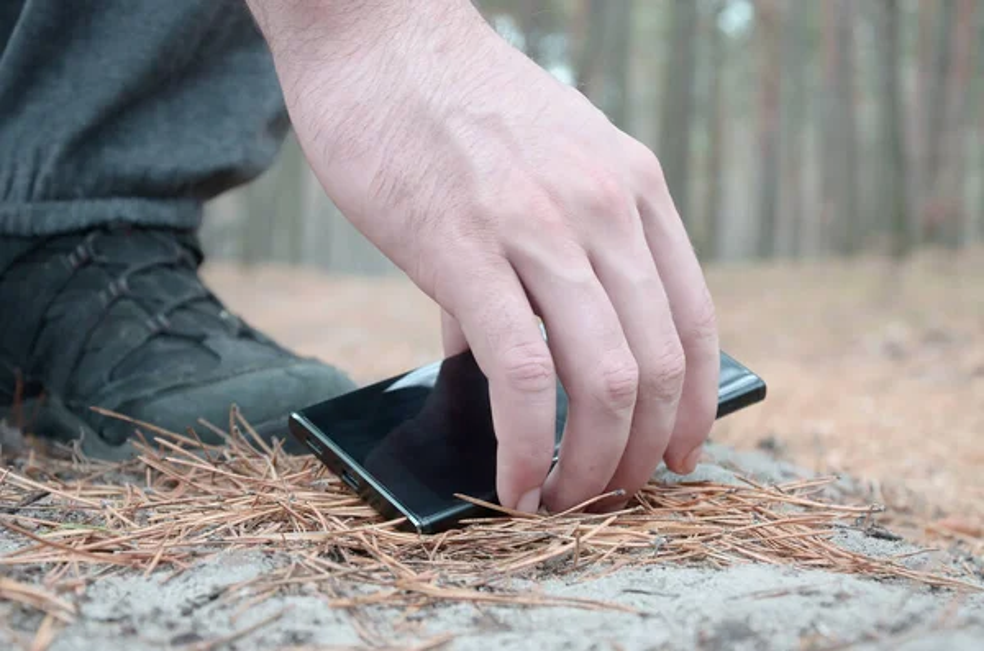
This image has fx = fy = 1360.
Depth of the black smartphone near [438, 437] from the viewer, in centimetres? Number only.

38.8

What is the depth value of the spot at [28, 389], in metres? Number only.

0.481

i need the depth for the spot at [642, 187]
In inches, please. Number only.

13.7

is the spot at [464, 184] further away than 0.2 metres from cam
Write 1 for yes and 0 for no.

1

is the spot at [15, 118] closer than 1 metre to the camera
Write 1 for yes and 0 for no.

1

